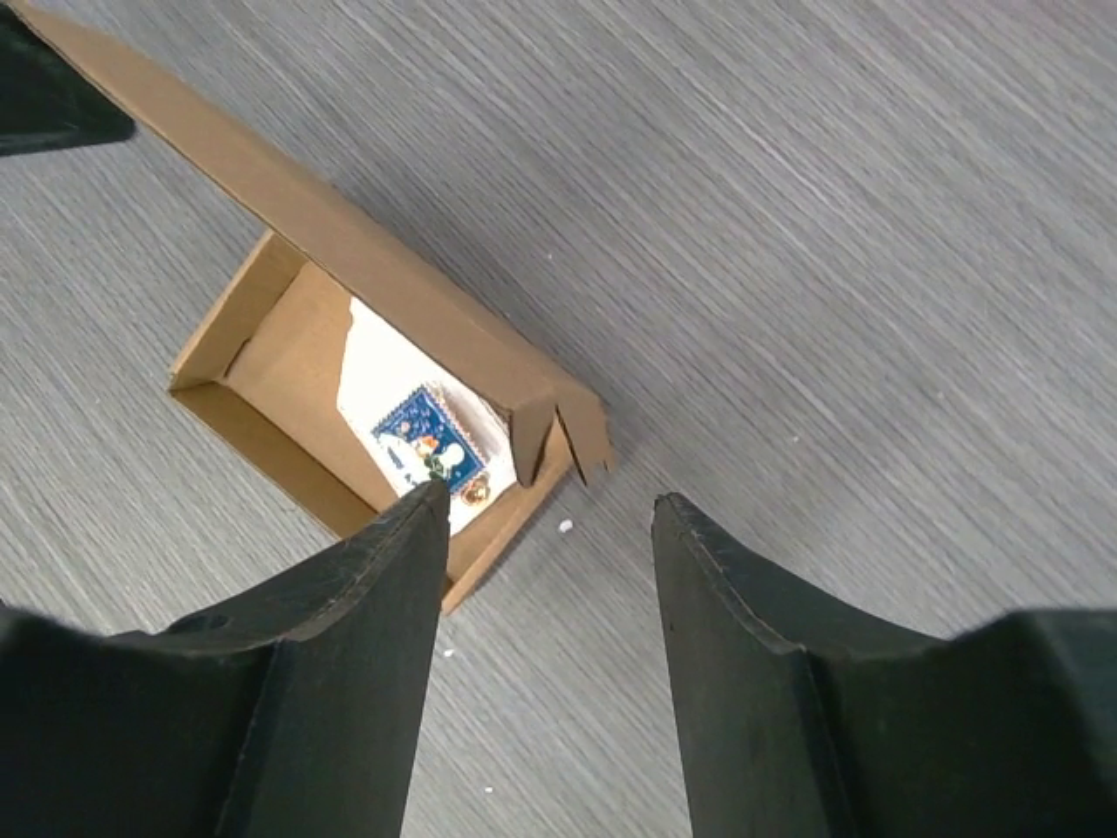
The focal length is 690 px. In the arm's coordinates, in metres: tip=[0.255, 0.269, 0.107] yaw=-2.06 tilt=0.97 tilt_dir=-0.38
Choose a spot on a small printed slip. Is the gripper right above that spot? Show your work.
Small printed slip: pixel (421, 437)
Where the gripper would land: (590, 493)
Error right in the picture ≈ -0.059 m
Error up in the picture ≈ 0.020 m
Picture right, in the arm's axes = (cos(yaw), sin(yaw)) = (cos(-2.06), sin(-2.06)) = (-0.470, -0.883)
Picture up, in the arm's axes = (-sin(yaw), cos(yaw)) = (0.883, -0.470)
Move = error right × picture right + error up × picture up = -0.059 × (-0.470, -0.883) + 0.020 × (0.883, -0.470) = (0.045, 0.043) m
Goal = tip + move = (0.255, 0.269) + (0.045, 0.043) = (0.300, 0.312) m
Distance to move = √(0.045² + 0.043²) = 0.062 m
Lined up (within 0.02 m)? 0.062 ≥ 0.02, so no
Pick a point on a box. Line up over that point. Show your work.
Box: pixel (257, 370)
Where the gripper would land: (590, 493)
Error right in the picture ≈ -0.126 m
Error up in the picture ≈ 0.044 m
Picture right, in the arm's axes = (cos(yaw), sin(yaw)) = (cos(-2.06), sin(-2.06)) = (-0.470, -0.883)
Picture up, in the arm's axes = (-sin(yaw), cos(yaw)) = (0.883, -0.470)
Move = error right × picture right + error up × picture up = -0.126 × (-0.470, -0.883) + 0.044 × (0.883, -0.470) = (0.098, 0.091) m
Goal = tip + move = (0.255, 0.269) + (0.098, 0.091) = (0.353, 0.360) m
Distance to move = √(0.098² + 0.091²) = 0.134 m
Lined up before moving (within 0.02 m)? 0.134 ≥ 0.02, so no
